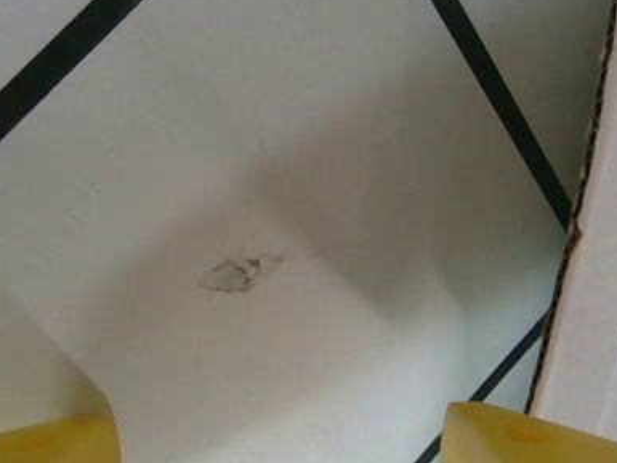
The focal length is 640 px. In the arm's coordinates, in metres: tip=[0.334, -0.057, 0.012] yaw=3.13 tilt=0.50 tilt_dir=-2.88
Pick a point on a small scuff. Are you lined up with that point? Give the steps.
Small scuff: pixel (236, 274)
Going straight down, the gripper lands at: (260, 412)
Gap right in the picture ≈ -0.004 m
Gap up in the picture ≈ 0.025 m
Picture right, in the arm's axes = (cos(yaw), sin(yaw)) = (cos(3.13), sin(3.13)) = (-1.000, 0.012)
Picture up, in the arm's axes = (-sin(yaw), cos(yaw)) = (-0.012, -1.000)
Move = gap right * picture right + gap up * picture up = -0.004 * (-1.000, 0.012) + 0.025 * (-0.012, -1.000) = (0.004, -0.025) m
New position = tip + move = (0.334, -0.057) + (0.004, -0.025) = (0.338, -0.082) m
Length of the move = sqrt(0.004^2 + (-0.025)^2) = 0.025 m
Lined up (within 0.02 m)? 0.025 >= 0.02, so no
